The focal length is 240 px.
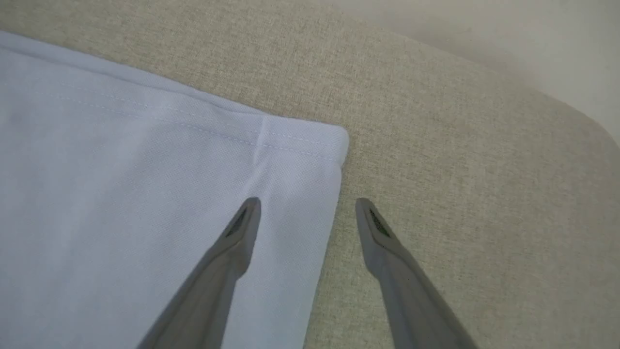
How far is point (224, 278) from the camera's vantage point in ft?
0.230
